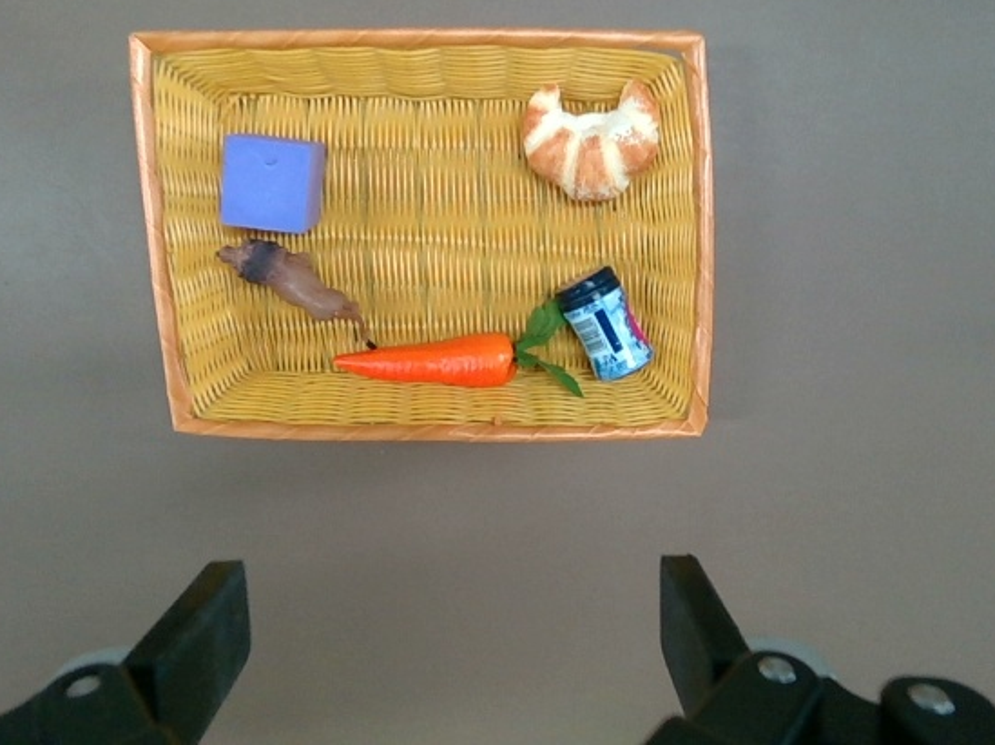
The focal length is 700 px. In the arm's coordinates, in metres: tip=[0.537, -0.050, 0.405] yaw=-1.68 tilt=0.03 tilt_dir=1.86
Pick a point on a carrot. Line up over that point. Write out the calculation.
Carrot: at (475, 359)
Spot straight below the gripper: (499, 322)
Gap right in the image ≈ -0.017 m
Gap up in the image ≈ -0.024 m
Image right, in the arm's axes = (cos(yaw), sin(yaw)) = (cos(-1.68), sin(-1.68)) = (-0.109, -0.994)
Image up, in the arm's axes = (-sin(yaw), cos(yaw)) = (0.994, -0.109)
Move = gap right × image right + gap up × image up = -0.017 × (-0.109, -0.994) + (-0.024) × (0.994, -0.109) = (-0.022, 0.020) m
Target = tip + move = (0.537, -0.050) + (-0.022, 0.020) = (0.515, -0.030) m
Length of the move = √((-0.022)² + 0.020²) = 0.030 m
Lined up before moving (within 0.02 m)? 0.030 ≥ 0.02, so no
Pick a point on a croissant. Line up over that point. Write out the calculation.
Croissant: at (589, 154)
Spot straight below the gripper: (499, 322)
Gap right in the image ≈ 0.067 m
Gap up in the image ≈ 0.126 m
Image right, in the arm's axes = (cos(yaw), sin(yaw)) = (cos(-1.68), sin(-1.68)) = (-0.109, -0.994)
Image up, in the arm's axes = (-sin(yaw), cos(yaw)) = (0.994, -0.109)
Move = gap right × image right + gap up × image up = 0.067 × (-0.109, -0.994) + 0.126 × (0.994, -0.109) = (0.118, -0.080) m
Target = tip + move = (0.537, -0.050) + (0.118, -0.080) = (0.655, -0.130) m
Length of the move = √(0.118² + (-0.080)²) = 0.143 m
Lined up before moving (within 0.02 m)? 0.143 ≥ 0.02, so no
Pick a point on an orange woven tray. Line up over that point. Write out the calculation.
Orange woven tray: at (439, 232)
Spot straight below the gripper: (499, 322)
Gap right in the image ≈ -0.046 m
Gap up in the image ≈ 0.071 m
Image right, in the arm's axes = (cos(yaw), sin(yaw)) = (cos(-1.68), sin(-1.68)) = (-0.109, -0.994)
Image up, in the arm's axes = (-sin(yaw), cos(yaw)) = (0.994, -0.109)
Move = gap right × image right + gap up × image up = -0.046 × (-0.109, -0.994) + 0.071 × (0.994, -0.109) = (0.076, 0.038) m
Target = tip + move = (0.537, -0.050) + (0.076, 0.038) = (0.613, -0.012) m
Length of the move = √(0.076² + 0.038²) = 0.085 m
Lined up before moving (within 0.02 m)? 0.085 ≥ 0.02, so no
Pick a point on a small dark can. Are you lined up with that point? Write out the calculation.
Small dark can: at (593, 301)
Spot straight below the gripper: (499, 322)
Gap right in the image ≈ 0.070 m
Gap up in the image ≈ 0.021 m
Image right, in the arm's axes = (cos(yaw), sin(yaw)) = (cos(-1.68), sin(-1.68)) = (-0.109, -0.994)
Image up, in the arm's axes = (-sin(yaw), cos(yaw)) = (0.994, -0.109)
Move = gap right × image right + gap up × image up = 0.070 × (-0.109, -0.994) + 0.021 × (0.994, -0.109) = (0.013, -0.072) m
Target = tip + move = (0.537, -0.050) + (0.013, -0.072) = (0.550, -0.122) m
Length of the move = √(0.013² + (-0.072)²) = 0.073 m
Lined up (within 0.02 m)? 0.073 ≥ 0.02, so no
